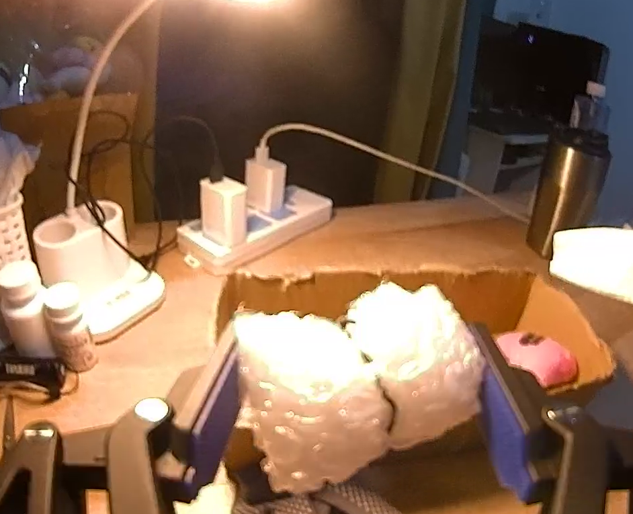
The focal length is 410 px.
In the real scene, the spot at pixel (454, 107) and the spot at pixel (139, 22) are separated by 35.5 in, point to point.
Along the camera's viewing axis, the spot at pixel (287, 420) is 3.5 in out.
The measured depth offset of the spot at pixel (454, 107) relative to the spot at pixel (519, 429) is 38.7 in.
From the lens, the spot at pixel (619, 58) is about 55.5 in away.
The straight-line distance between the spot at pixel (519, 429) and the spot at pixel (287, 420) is 2.0 in.
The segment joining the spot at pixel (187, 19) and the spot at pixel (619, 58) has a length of 76.0 in.
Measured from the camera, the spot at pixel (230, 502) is 8.1 in away.
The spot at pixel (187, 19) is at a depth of 24.8 in.
